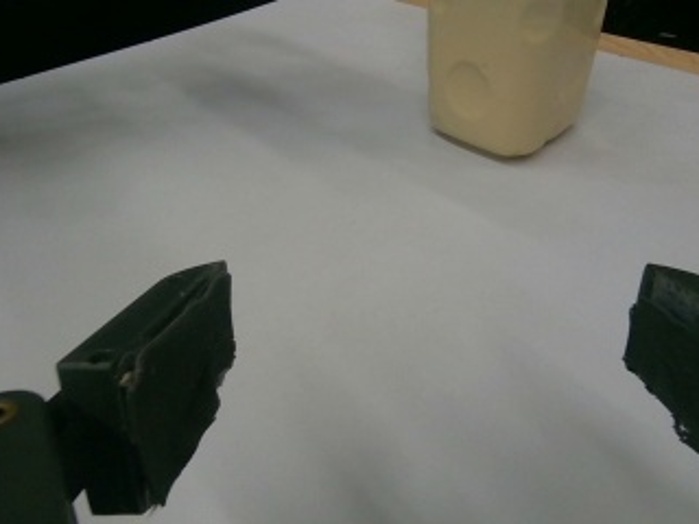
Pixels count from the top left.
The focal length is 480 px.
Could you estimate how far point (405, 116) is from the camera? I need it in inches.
13.6 in

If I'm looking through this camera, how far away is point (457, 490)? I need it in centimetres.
15.6 cm

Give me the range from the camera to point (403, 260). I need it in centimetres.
23.8 cm

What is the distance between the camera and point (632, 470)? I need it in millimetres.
152 mm

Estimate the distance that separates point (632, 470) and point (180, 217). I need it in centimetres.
25.4 cm

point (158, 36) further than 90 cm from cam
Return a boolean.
False

